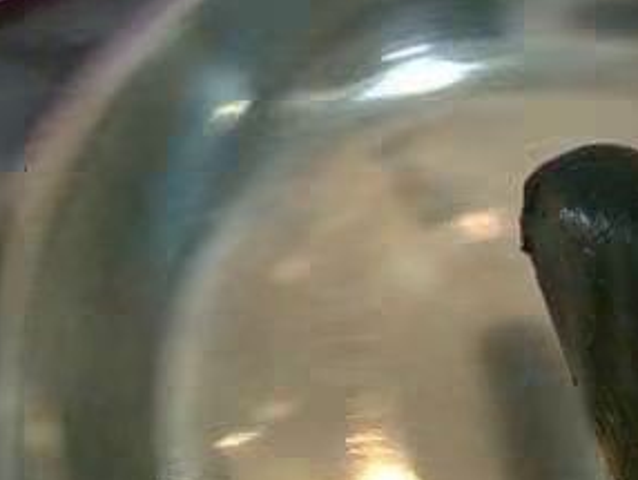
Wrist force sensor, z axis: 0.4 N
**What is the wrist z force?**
0.4 N

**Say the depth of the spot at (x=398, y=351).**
12.0 centimetres

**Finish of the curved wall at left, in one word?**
Shiny

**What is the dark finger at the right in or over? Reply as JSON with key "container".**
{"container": "bowl"}

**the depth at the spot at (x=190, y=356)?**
11.8 centimetres

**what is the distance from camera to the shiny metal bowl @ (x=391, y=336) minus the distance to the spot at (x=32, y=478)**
2.4 centimetres

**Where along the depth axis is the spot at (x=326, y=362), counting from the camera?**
11.9 centimetres

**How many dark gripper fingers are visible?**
There is one dark gripper finger in view.

